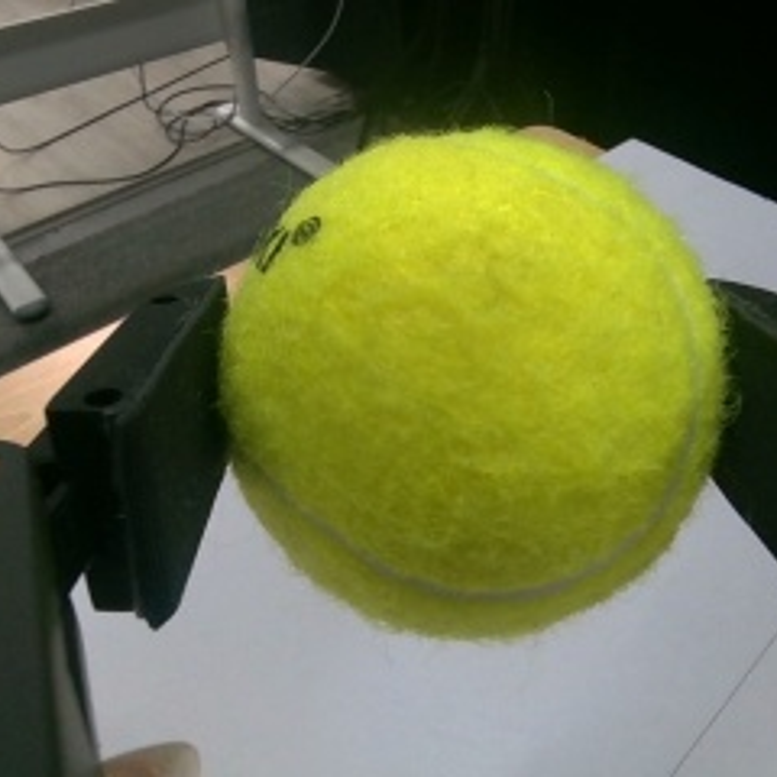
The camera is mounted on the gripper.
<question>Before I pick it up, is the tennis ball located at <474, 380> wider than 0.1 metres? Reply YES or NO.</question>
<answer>NO</answer>
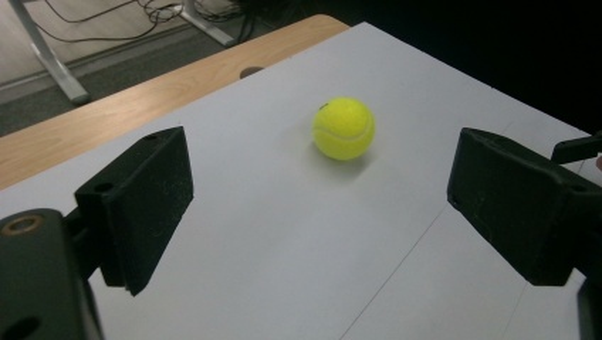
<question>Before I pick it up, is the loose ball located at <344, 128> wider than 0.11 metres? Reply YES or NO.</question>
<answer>NO</answer>
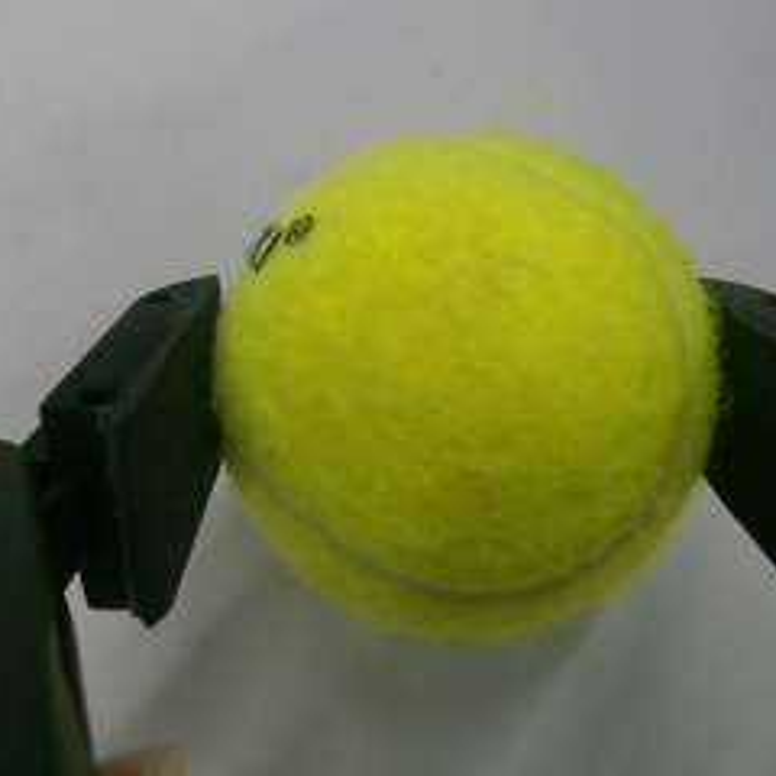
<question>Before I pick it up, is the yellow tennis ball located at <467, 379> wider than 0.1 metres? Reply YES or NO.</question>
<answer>NO</answer>
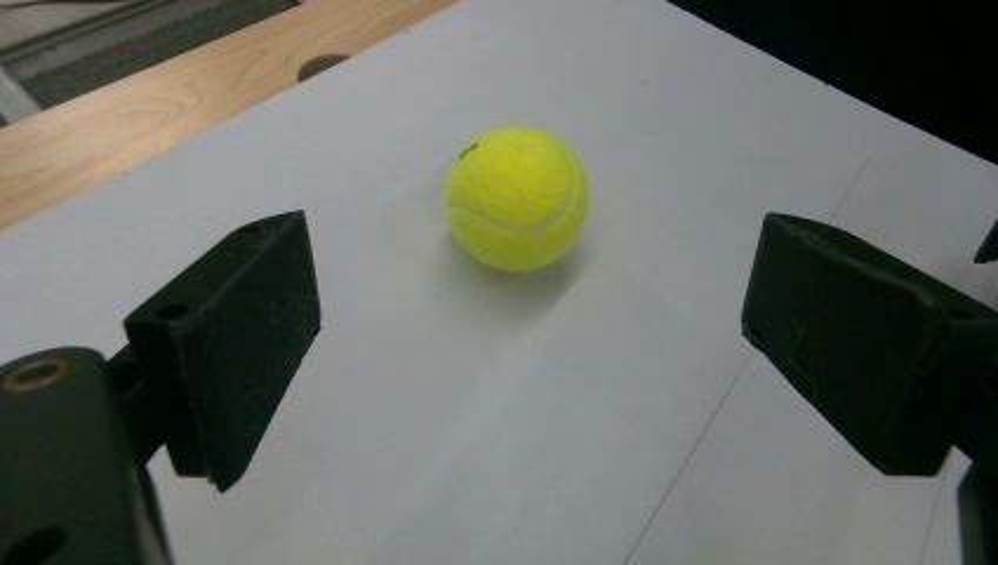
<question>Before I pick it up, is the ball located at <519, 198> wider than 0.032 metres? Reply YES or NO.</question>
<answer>YES</answer>
